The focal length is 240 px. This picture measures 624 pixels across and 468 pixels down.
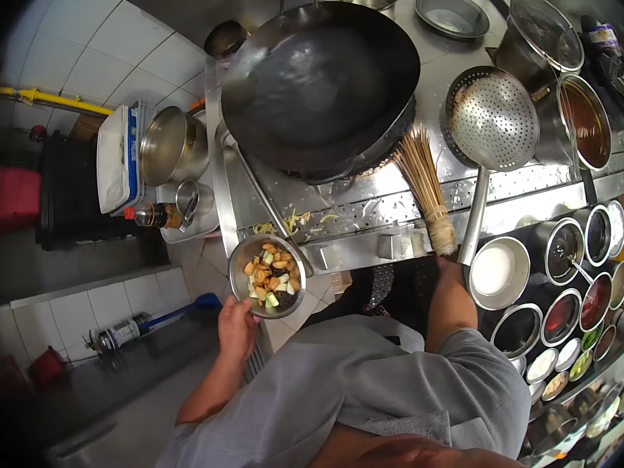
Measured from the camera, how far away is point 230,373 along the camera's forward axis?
36.1cm

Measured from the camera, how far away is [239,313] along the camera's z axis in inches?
15.53

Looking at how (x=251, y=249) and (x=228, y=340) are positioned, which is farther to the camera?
(x=251, y=249)

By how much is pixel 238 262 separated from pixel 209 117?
0.517 metres

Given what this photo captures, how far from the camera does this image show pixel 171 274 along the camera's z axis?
5.178 feet

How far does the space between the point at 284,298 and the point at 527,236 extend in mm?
604

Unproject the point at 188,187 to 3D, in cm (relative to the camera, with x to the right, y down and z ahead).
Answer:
(-43.5, -15.6, 74.9)

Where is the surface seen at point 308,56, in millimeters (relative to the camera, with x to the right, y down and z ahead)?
(-16, -456, 493)

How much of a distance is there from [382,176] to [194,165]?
582 mm

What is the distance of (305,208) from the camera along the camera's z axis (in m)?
0.634

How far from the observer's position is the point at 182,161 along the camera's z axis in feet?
2.115

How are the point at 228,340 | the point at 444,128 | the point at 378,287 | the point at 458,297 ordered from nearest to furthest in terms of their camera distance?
1. the point at 228,340
2. the point at 458,297
3. the point at 444,128
4. the point at 378,287

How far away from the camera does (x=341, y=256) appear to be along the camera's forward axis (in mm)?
564

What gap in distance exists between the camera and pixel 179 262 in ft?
5.628

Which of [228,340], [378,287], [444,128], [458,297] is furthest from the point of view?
[378,287]

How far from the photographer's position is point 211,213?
2.521ft

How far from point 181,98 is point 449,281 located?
1400 mm

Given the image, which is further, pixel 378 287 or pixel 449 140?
pixel 378 287

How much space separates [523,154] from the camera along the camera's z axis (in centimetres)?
37.6

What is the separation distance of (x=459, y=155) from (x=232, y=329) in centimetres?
63.4

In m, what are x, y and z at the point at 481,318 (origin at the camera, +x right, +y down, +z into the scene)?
(0.444, 0.232, 0.489)

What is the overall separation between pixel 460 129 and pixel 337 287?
1087 millimetres

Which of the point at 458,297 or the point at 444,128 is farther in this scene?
the point at 444,128
